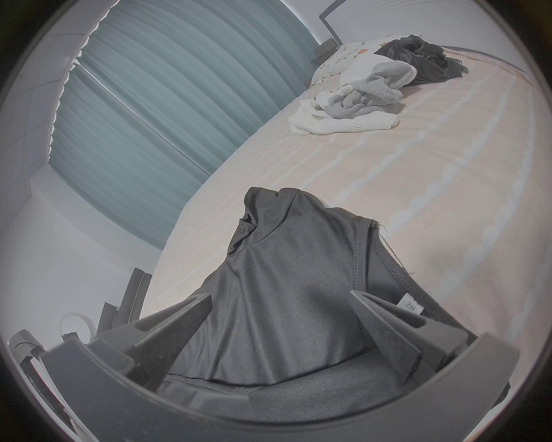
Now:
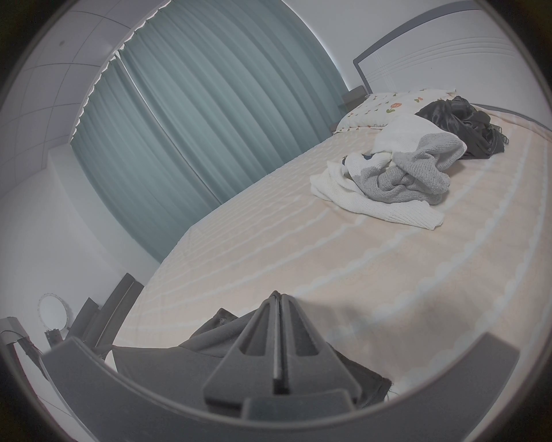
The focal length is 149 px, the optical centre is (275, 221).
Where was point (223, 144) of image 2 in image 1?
[201, 117]
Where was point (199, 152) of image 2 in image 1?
[180, 130]
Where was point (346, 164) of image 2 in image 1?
[316, 100]
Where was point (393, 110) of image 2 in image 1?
[359, 56]
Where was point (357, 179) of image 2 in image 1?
[326, 108]
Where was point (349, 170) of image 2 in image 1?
[319, 103]
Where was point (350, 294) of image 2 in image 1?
[331, 180]
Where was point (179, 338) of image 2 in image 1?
[198, 280]
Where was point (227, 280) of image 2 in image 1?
[231, 217]
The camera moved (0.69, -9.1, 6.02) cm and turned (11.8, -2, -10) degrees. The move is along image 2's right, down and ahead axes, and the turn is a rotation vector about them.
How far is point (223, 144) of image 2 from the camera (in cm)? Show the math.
Match in image 1: (201, 117)
Lens distortion: too large to triangulate
Estimated depth ≈ 129.9 cm
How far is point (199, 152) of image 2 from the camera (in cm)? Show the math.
Match in image 1: (180, 130)
Lens distortion: too large to triangulate
Estimated depth ≈ 131.5 cm
